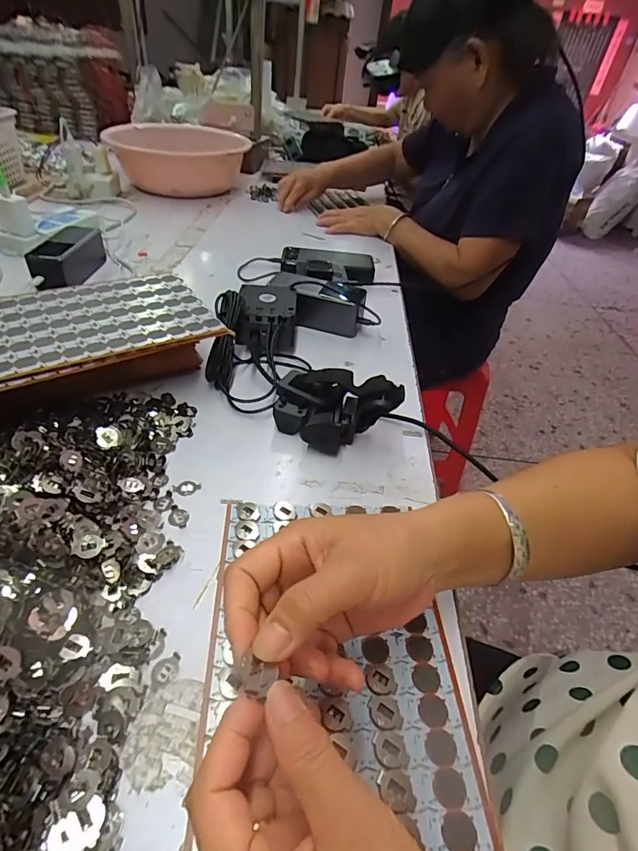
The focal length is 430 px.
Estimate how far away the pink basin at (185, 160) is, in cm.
113.1
